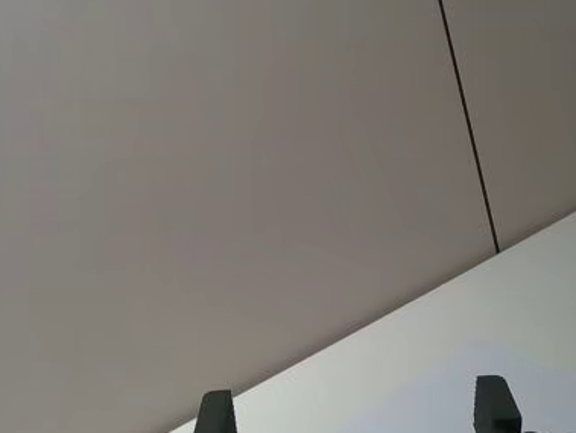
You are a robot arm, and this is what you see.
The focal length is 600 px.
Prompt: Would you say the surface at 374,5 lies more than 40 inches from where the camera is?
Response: No

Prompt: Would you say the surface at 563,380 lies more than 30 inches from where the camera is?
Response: No

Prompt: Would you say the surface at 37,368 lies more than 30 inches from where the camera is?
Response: No

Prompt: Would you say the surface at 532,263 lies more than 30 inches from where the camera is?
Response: No

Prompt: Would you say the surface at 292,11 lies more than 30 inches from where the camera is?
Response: No

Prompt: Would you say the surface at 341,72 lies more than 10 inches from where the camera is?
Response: Yes

